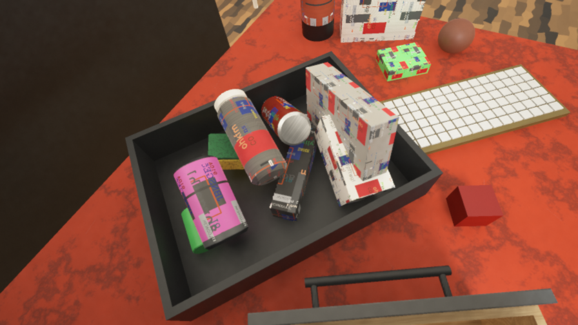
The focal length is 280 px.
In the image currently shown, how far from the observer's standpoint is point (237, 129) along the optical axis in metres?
0.420

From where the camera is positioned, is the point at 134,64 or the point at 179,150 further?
the point at 134,64

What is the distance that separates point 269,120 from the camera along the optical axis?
46.7 centimetres

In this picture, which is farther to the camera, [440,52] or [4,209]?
[4,209]

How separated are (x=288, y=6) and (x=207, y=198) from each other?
602 mm

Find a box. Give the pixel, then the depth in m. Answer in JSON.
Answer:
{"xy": [294, 178], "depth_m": 0.440}

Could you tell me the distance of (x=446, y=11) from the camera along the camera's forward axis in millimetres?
1656

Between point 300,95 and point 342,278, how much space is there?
37.2 cm

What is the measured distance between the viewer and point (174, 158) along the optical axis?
0.532 meters

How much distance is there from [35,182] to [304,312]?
0.797 m

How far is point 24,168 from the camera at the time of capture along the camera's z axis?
67.5 centimetres

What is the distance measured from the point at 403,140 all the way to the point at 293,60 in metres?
0.335

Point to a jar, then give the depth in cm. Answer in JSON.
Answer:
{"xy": [249, 137], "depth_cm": 41.3}

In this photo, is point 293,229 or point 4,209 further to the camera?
point 4,209

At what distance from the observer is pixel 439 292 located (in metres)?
0.382

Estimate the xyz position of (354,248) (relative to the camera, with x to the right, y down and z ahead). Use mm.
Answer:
(98, 129, 422)

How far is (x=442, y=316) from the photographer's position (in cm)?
26.9

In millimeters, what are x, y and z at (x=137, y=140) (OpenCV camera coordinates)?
(-257, -37, 478)

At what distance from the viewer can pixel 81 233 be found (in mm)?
476
